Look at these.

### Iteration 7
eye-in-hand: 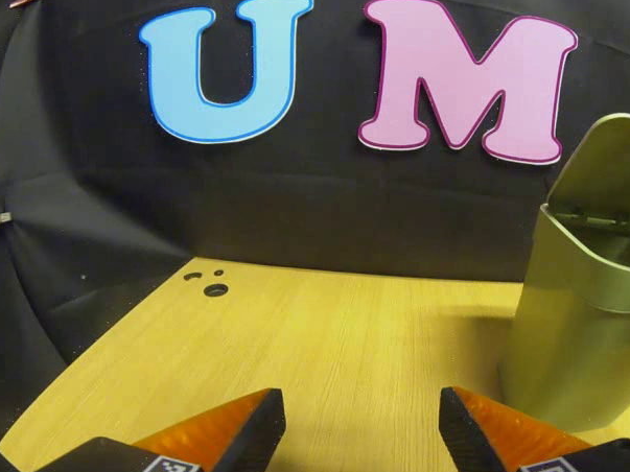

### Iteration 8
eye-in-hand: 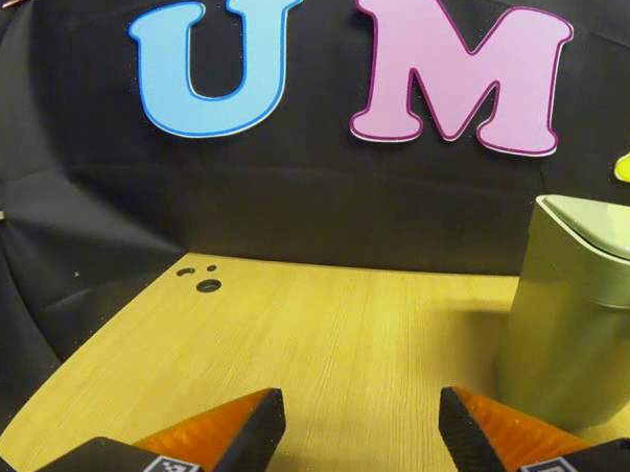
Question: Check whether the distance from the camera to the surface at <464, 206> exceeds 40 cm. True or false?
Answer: true

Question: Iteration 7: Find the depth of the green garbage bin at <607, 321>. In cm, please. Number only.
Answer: 19.2

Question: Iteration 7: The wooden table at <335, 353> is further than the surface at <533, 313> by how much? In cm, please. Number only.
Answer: 16.8

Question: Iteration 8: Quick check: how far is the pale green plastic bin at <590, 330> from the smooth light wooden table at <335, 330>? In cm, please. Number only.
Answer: 38.7

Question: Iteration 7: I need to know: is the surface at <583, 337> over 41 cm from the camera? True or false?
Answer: false

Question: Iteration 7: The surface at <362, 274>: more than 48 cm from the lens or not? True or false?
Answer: true

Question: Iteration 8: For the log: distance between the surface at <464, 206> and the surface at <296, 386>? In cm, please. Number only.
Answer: 42.6

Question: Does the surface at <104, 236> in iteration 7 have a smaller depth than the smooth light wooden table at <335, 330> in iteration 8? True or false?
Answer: false

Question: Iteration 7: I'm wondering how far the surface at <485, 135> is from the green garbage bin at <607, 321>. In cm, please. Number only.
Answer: 37.8

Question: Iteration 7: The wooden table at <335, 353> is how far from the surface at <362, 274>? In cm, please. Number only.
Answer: 26.1

